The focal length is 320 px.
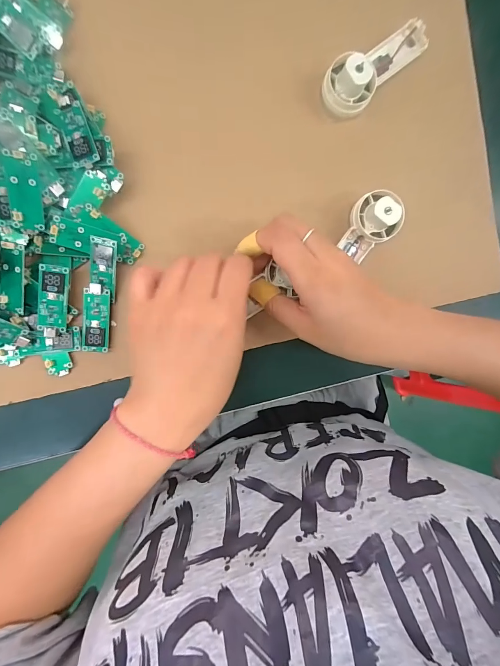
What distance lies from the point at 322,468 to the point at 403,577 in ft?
0.230

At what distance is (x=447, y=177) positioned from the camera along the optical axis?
273mm

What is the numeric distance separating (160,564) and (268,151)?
29.9 centimetres

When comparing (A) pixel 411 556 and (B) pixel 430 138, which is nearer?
(A) pixel 411 556

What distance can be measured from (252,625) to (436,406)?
100.6cm

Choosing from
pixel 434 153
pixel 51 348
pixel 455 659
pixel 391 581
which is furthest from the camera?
pixel 434 153

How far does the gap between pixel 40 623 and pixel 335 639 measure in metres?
0.188

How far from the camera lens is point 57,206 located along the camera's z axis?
23.0 cm

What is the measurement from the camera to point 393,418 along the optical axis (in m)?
1.047

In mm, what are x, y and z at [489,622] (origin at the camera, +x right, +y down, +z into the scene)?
(102, 123, 136)

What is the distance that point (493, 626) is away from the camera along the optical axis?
0.135 m

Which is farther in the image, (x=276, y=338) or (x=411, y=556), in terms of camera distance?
(x=276, y=338)

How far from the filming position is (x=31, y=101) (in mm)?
214

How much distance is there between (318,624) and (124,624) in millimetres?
96

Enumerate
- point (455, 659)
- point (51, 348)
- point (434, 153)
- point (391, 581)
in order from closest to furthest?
point (455, 659), point (391, 581), point (51, 348), point (434, 153)

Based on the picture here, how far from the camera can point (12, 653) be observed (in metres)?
0.179

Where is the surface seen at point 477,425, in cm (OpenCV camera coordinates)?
(64.1, 26.1, 90.0)

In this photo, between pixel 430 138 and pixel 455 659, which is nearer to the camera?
pixel 455 659

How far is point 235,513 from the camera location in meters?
0.202

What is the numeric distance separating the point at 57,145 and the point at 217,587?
28.8cm

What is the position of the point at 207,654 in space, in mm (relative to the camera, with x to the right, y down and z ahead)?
(-19, 142, 141)

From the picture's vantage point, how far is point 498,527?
0.562 feet

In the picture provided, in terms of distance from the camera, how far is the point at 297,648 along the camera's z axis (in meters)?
0.135
